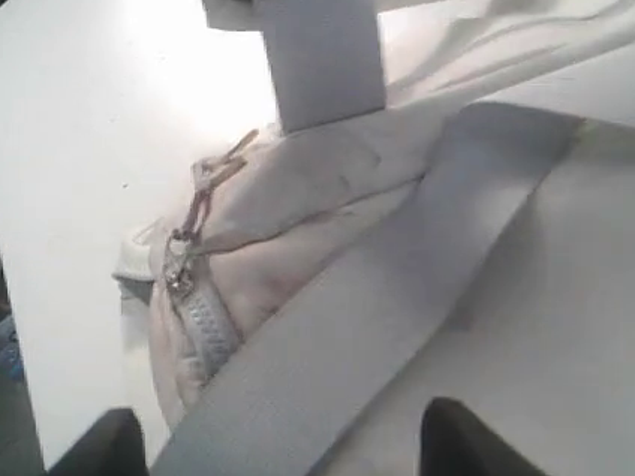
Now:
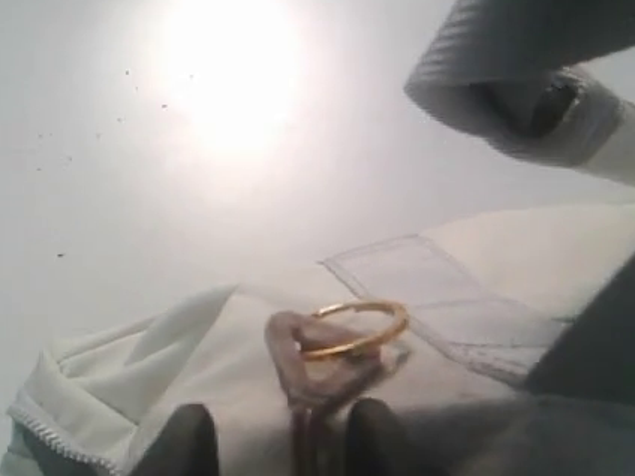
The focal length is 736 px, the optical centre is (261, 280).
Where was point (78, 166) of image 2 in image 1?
[120, 124]
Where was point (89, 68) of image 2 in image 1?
[106, 49]
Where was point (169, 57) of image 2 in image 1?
[160, 17]
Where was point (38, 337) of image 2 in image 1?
[127, 244]
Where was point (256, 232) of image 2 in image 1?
[249, 123]
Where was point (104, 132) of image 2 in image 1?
[130, 93]
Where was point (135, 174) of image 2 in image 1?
[159, 114]
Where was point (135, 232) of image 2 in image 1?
[169, 154]
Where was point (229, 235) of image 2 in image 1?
[232, 132]
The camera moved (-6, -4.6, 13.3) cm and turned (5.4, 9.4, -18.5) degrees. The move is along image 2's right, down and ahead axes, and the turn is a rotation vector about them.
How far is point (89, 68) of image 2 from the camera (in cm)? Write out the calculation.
Same point in image 1: (106, 49)
Lens distortion: small
With the camera's turn undone = (106, 49) rotated by (-5.4, -9.4, 18.5) degrees = (56, 58)
Disparity in x = 56 - 89 = -33 px
Pixels from centre = 56 - 261 = -205 px
Depth = (focal length * move right - pixels from centre * move ahead) / disparity = (736 * (-6) - (-205) * 13.3) / (-33) = (-4416 - (-2726.5)) / (-33) = -1689.5 / (-33) = 51.2 cm
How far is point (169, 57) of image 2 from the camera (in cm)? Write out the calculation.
Same point in image 1: (160, 17)
Lens distortion: small
With the camera's turn undone = (160, 17) rotated by (-5.4, -9.4, 18.5) degrees = (119, 49)
Disparity in x = 119 - 169 = -50 px
Pixels from centre = 119 - 261 = -142 px
Depth = (focal length * move right - pixels from centre * move ahead) / disparity = (736 * (-6) - (-142) * 13.3) / (-50) = (-4416 - (-1888.6)) / (-50) = -2527.4 / (-50) = 50.5 cm
